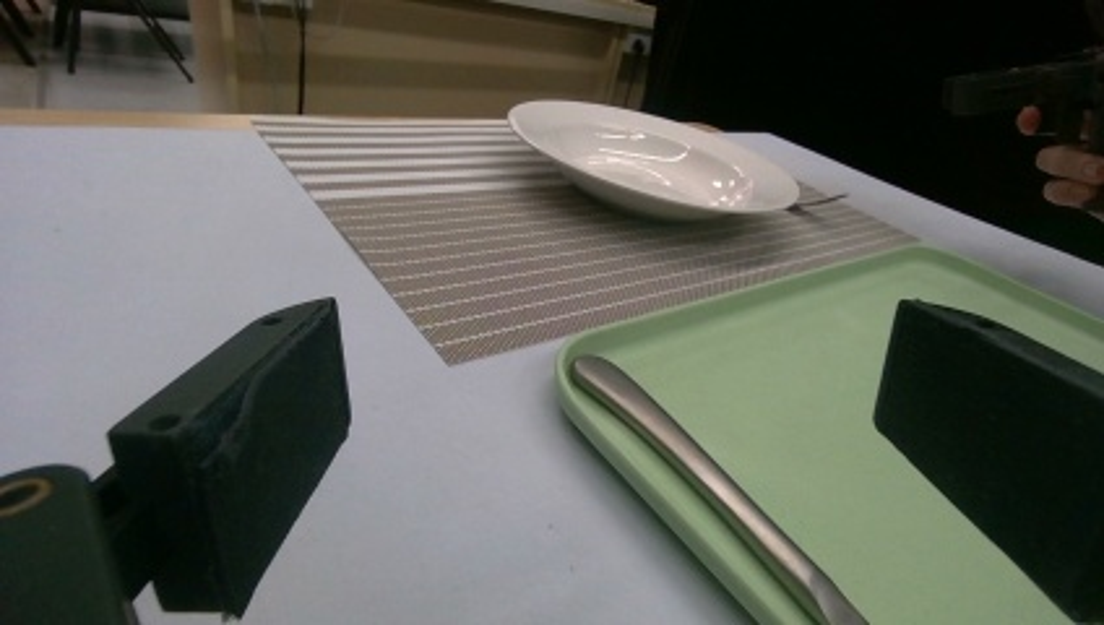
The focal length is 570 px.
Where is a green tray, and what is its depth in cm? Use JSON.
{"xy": [756, 360], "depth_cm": 25.7}
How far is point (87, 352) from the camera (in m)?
0.184
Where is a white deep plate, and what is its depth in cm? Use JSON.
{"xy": [647, 162], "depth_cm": 47.0}
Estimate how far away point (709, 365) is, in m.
0.247
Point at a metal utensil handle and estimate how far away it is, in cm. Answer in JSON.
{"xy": [600, 376], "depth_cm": 21.2}
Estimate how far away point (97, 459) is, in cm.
15.3
